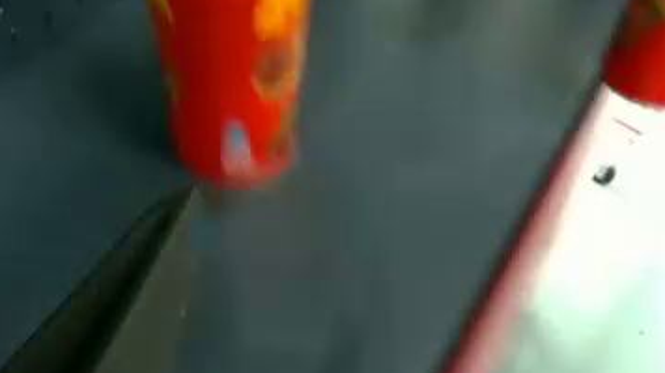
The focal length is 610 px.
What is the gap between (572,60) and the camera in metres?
0.416

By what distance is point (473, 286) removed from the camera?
307mm

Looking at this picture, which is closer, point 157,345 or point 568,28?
point 157,345

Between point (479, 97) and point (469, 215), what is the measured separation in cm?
9.2

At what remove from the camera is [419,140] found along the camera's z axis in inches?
14.27

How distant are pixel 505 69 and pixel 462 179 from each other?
0.332 feet

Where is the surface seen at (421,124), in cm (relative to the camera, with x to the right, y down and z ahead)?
(5.4, -3.7, 37.0)

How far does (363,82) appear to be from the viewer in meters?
0.387

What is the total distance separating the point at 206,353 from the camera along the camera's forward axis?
280 millimetres

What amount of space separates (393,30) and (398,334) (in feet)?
0.712

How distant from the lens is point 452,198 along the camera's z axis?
13.35 inches

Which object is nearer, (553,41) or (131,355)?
(131,355)

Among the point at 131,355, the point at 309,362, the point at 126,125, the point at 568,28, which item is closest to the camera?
the point at 131,355

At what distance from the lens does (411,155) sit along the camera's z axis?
1.166 feet

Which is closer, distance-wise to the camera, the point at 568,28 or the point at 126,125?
the point at 126,125

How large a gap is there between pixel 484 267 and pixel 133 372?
0.247 meters

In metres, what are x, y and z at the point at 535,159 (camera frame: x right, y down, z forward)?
(0.122, -0.016, 0.361)

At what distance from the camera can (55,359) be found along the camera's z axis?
0.085m

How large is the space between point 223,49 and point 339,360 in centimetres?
14.5

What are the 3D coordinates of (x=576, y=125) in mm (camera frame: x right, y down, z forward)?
(156, -39, 382)

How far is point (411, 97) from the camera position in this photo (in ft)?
1.255

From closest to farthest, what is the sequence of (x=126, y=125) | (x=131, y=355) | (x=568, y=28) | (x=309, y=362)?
(x=131, y=355)
(x=309, y=362)
(x=126, y=125)
(x=568, y=28)

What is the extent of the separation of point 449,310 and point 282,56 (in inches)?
5.67
